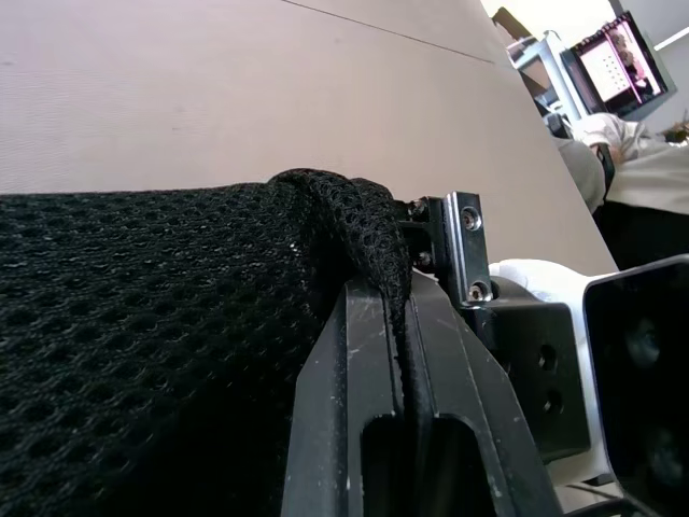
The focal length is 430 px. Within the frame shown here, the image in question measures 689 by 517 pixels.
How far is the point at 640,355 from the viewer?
94 mm

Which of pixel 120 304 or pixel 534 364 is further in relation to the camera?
pixel 534 364

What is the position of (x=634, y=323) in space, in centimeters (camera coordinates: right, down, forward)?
(6.6, 1.4, 9.5)

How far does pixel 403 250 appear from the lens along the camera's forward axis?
8.3 centimetres

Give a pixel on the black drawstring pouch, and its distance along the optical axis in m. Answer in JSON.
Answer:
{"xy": [163, 324], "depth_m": 0.079}

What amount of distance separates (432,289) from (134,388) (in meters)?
0.055

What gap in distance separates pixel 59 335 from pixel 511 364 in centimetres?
9.4

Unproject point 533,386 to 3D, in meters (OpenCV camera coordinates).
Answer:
(0.045, 0.030, 0.102)

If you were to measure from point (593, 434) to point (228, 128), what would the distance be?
15.8 centimetres

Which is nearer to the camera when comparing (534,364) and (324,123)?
(534,364)

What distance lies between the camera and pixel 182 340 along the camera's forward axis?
78mm

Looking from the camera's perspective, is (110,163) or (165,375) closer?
(165,375)

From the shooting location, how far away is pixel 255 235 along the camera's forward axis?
0.331ft

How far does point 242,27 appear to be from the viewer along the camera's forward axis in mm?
197

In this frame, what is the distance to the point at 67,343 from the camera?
72 millimetres

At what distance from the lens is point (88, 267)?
0.083 metres

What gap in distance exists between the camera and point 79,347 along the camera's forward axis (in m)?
0.072

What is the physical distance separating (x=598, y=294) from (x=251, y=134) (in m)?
0.138
